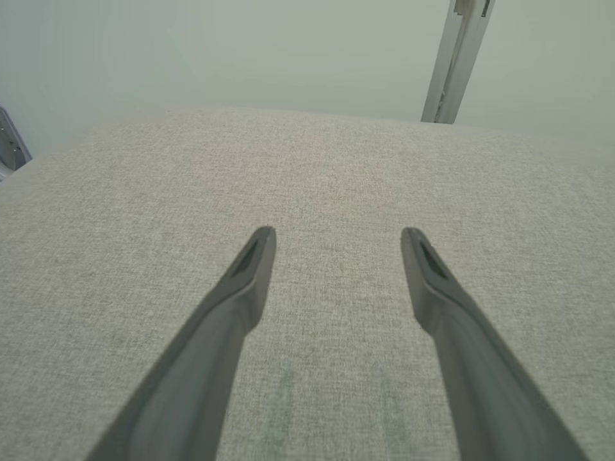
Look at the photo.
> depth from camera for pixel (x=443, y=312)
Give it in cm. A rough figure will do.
7 centimetres.
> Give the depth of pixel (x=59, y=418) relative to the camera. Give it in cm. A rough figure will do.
14 centimetres.
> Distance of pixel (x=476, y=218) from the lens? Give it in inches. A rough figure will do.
9 inches.
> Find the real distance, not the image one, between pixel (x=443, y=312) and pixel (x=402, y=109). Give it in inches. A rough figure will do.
27 inches.
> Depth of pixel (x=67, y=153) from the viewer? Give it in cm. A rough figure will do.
33 centimetres.
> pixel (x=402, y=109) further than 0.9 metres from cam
No.
